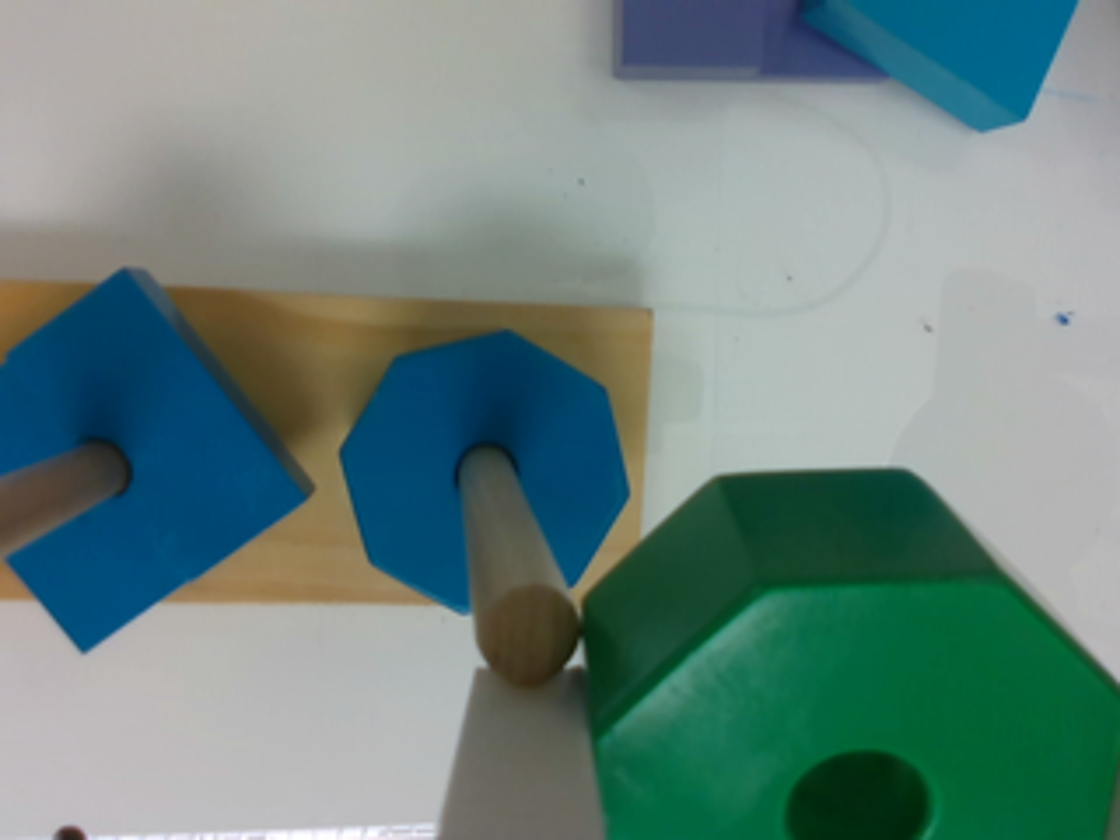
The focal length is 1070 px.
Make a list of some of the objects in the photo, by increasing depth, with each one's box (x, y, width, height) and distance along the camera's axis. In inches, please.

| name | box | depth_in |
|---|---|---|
| blue block | [0, 270, 312, 381] | 10.0 |
| blue block | [343, 332, 287, 280] | 10.7 |
| purple block | [616, 0, 270, 80] | 11.5 |
| blue block | [616, 0, 147, 80] | 11.5 |
| blue block | [802, 0, 276, 130] | 11.6 |
| wooden peg board | [0, 280, 651, 322] | 11.6 |

